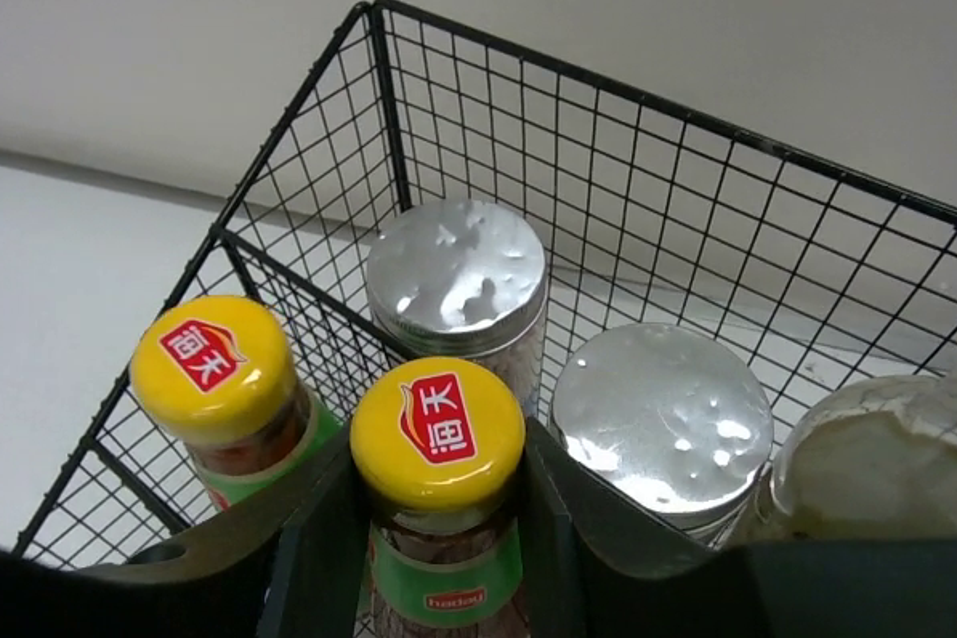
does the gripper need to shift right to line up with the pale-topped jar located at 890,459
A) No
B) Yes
B)
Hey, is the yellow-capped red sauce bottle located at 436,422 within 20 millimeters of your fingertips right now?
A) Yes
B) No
B)
